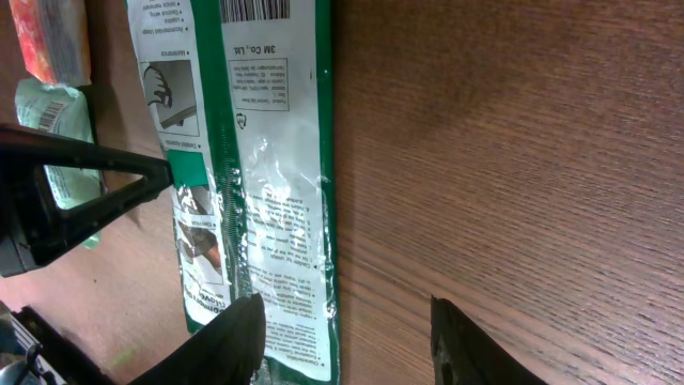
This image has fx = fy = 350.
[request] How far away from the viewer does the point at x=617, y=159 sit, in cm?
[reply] 11.2 cm
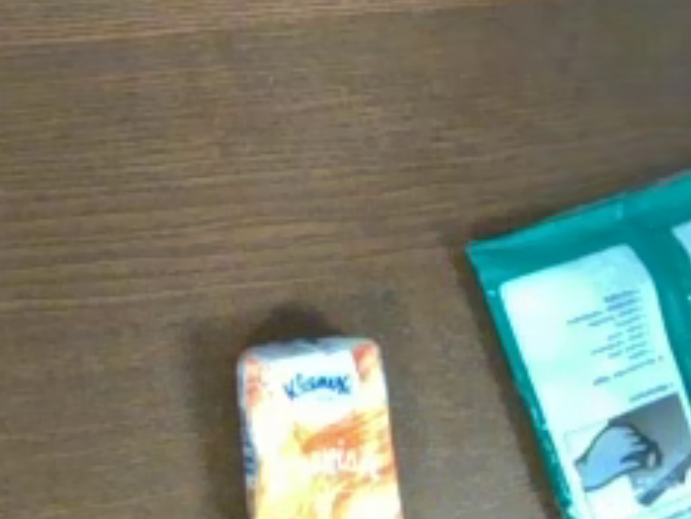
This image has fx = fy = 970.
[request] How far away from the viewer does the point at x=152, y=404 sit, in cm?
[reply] 35.9 cm
